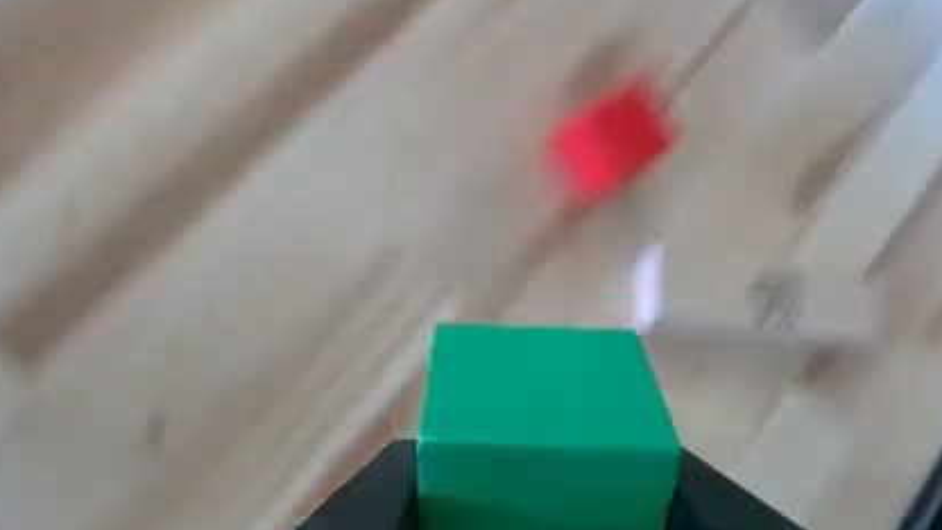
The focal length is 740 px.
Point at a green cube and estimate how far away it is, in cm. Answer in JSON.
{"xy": [549, 460], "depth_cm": 8.4}
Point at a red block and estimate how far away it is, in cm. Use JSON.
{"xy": [614, 139], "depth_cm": 26.4}
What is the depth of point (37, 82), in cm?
22.5
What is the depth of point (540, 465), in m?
0.084
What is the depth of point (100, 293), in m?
0.229
